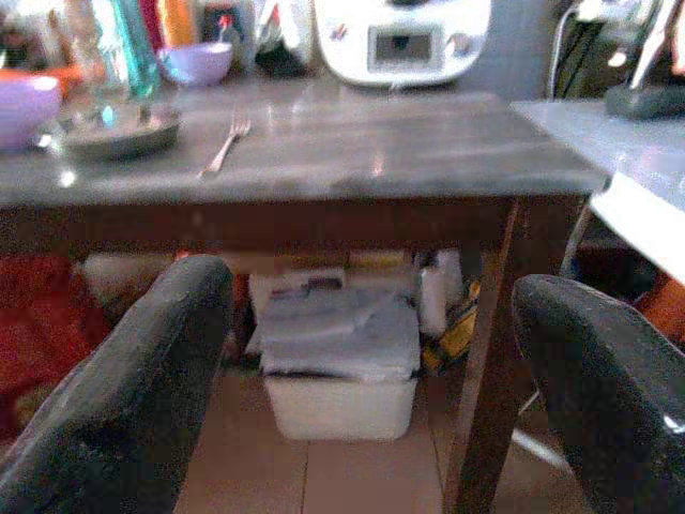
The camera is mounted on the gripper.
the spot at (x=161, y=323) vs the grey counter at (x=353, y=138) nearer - the spot at (x=161, y=323)
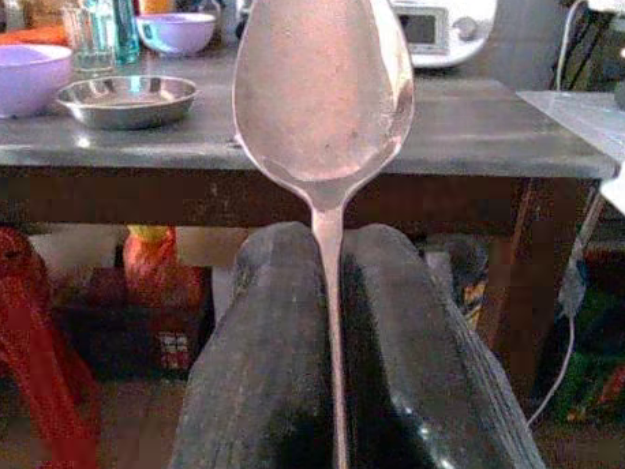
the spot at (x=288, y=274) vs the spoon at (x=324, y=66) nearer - the spot at (x=288, y=274)
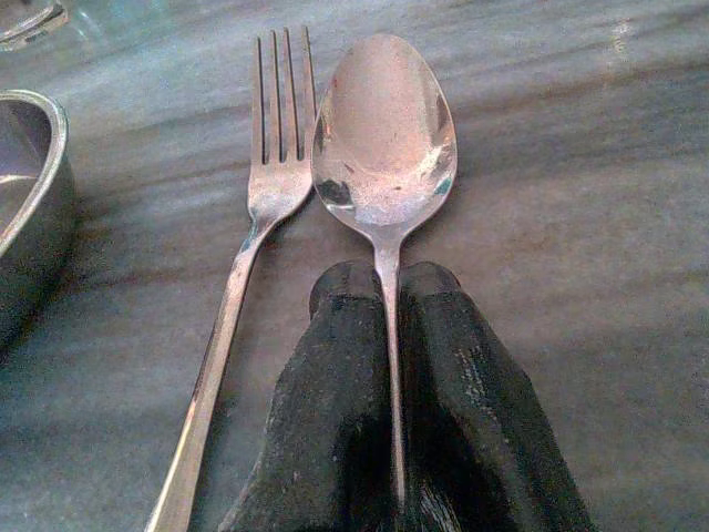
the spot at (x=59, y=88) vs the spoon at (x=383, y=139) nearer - the spoon at (x=383, y=139)
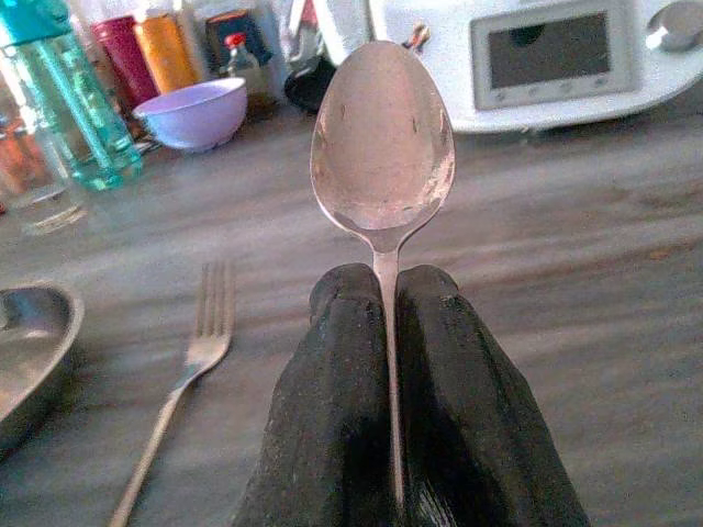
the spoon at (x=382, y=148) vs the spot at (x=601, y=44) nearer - the spoon at (x=382, y=148)
